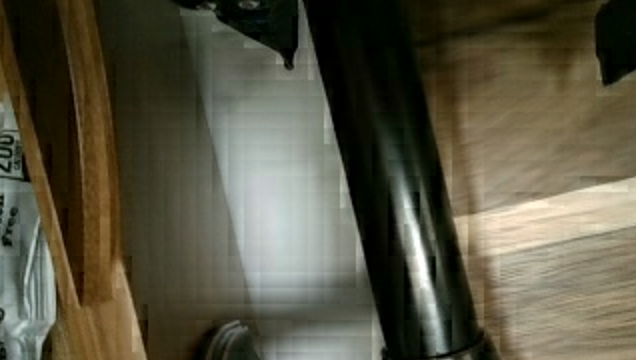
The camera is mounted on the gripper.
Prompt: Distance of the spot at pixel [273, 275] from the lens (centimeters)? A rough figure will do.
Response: roughly 22 cm

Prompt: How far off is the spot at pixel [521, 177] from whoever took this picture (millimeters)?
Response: roughly 196 mm

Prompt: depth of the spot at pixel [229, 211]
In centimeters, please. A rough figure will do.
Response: roughly 21 cm

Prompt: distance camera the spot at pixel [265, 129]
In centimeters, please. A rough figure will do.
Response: roughly 21 cm

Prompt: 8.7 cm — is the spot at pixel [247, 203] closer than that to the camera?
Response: nope

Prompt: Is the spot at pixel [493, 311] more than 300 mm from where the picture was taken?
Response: nope

